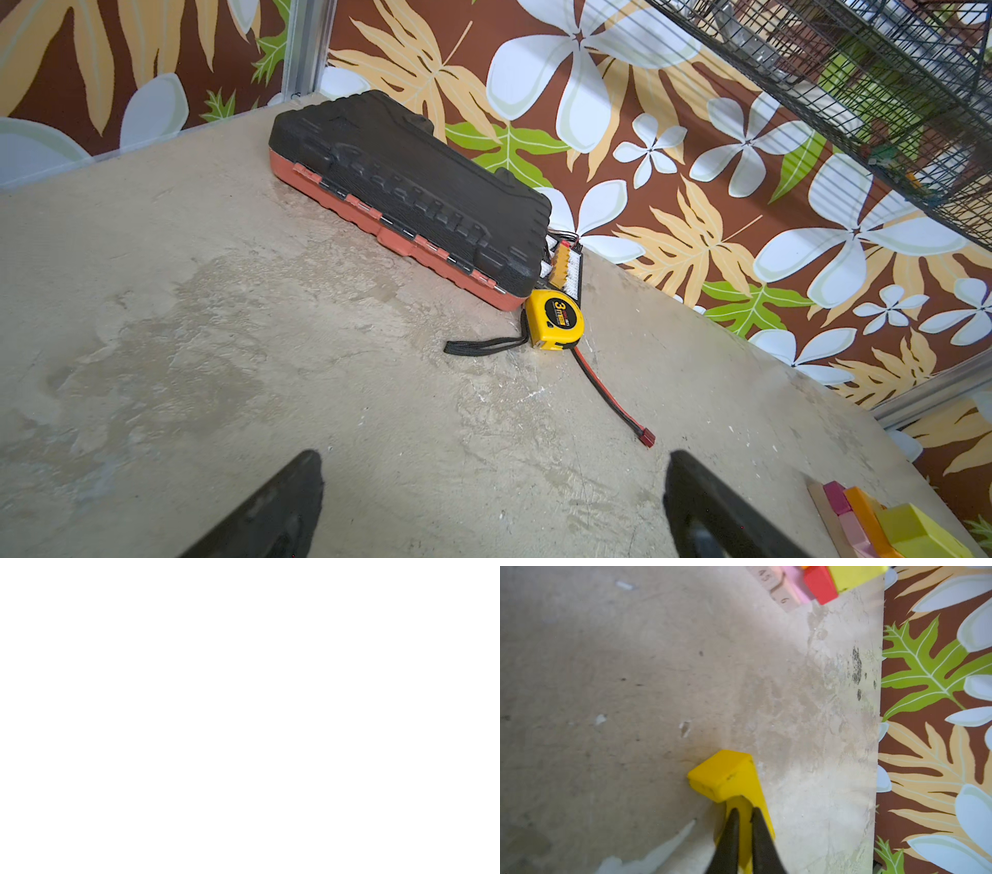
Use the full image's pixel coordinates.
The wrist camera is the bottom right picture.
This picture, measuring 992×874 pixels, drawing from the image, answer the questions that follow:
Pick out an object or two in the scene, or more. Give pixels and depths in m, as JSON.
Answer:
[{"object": "yellow block", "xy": [724, 774], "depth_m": 0.090}]

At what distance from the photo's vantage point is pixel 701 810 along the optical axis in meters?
0.108

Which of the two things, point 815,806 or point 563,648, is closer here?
point 563,648

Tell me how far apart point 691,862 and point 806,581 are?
192mm

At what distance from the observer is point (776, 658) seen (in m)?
0.153

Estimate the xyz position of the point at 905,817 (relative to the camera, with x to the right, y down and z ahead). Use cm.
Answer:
(35.7, 20.5, 38.3)

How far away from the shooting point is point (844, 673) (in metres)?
0.250

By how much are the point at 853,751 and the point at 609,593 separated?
0.326 metres

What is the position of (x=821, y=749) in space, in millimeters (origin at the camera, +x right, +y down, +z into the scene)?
(93, 34, 211)

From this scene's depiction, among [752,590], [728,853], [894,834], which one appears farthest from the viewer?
[894,834]

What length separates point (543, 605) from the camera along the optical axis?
6.5cm

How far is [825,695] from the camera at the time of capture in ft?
0.701

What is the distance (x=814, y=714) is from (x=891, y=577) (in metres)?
0.548

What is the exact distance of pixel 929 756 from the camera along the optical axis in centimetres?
36.9

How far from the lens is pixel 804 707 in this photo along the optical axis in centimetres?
18.4

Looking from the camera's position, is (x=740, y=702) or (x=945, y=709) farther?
(x=945, y=709)

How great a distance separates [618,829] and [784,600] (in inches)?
7.32

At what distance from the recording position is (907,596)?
1.432 ft
